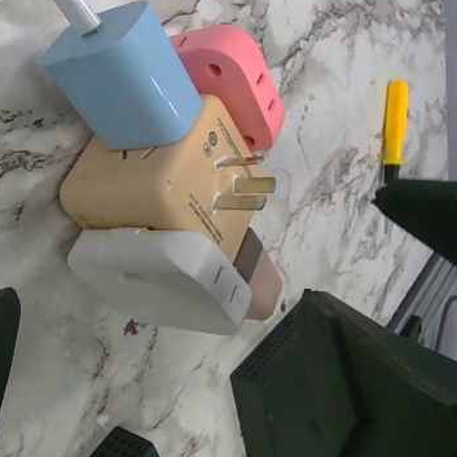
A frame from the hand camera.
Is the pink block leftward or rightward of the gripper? right
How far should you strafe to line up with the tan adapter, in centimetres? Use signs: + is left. -1.4
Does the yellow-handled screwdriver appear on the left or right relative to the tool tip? right
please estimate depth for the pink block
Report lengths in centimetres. 18.8
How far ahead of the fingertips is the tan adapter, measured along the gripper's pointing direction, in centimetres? 5.5
